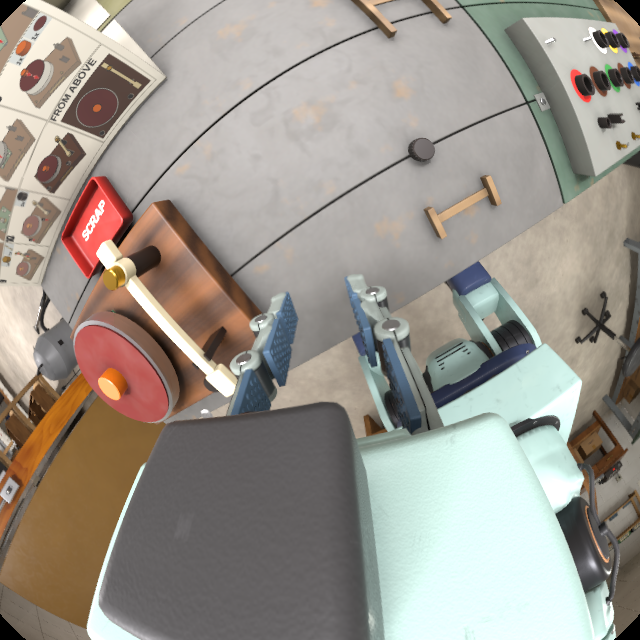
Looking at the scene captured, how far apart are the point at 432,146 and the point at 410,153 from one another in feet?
0.081

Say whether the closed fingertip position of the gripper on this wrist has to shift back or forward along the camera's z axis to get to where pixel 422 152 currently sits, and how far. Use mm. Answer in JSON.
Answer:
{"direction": "forward", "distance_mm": 34}

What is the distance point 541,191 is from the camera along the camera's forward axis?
22.3cm

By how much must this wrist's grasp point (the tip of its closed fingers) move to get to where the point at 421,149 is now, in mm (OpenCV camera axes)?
(99, -161, 33)

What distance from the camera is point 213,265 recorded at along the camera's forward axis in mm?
261

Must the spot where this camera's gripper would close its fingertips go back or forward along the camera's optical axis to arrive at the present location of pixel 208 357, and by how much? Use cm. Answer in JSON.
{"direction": "forward", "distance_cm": 5.9}

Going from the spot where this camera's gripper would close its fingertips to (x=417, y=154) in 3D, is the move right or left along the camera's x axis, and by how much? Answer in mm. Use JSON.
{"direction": "right", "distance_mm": 95}

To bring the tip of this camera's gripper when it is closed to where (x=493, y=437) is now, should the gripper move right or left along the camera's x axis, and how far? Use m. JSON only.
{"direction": "right", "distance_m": 0.032}

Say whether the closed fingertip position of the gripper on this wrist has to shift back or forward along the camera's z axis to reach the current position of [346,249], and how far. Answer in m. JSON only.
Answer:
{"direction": "forward", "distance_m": 0.103}

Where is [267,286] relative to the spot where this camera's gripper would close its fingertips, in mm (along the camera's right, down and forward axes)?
(-61, -33, 124)

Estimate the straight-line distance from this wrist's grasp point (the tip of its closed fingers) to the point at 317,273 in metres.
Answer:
0.126

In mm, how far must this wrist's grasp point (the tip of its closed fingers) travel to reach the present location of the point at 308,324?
149

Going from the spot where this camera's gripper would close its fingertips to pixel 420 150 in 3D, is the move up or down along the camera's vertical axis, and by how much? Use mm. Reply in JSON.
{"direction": "up", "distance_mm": 160}

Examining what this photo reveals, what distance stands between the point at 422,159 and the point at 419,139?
0.069 feet

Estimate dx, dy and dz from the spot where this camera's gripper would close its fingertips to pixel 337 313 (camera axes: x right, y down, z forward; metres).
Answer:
(0.020, -0.002, 0.140)

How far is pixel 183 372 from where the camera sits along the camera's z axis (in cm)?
31.2

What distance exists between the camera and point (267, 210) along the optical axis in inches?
10.03

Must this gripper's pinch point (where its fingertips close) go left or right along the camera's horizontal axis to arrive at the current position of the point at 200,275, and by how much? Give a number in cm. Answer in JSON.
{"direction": "left", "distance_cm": 12.3}

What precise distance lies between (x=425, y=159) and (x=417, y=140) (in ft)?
0.069

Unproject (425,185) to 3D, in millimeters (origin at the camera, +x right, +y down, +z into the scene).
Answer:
(112, -143, 238)
